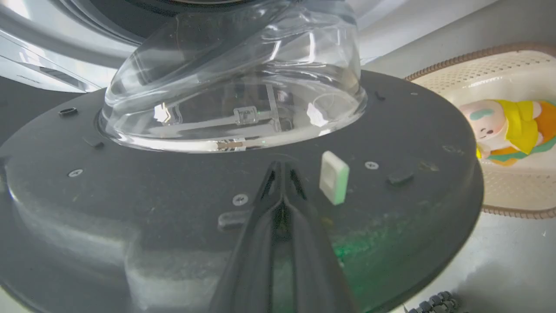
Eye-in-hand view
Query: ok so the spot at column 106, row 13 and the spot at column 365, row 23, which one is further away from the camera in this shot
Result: The spot at column 365, row 23.
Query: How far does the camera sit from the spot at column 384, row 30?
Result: 14.0 in.
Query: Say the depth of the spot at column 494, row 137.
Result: 11.8 in.
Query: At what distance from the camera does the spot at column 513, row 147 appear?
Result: 11.7 in.
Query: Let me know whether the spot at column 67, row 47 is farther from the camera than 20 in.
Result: Nope.
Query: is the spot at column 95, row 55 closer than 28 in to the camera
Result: Yep.
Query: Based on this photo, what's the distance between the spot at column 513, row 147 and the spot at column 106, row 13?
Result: 22.5 in.
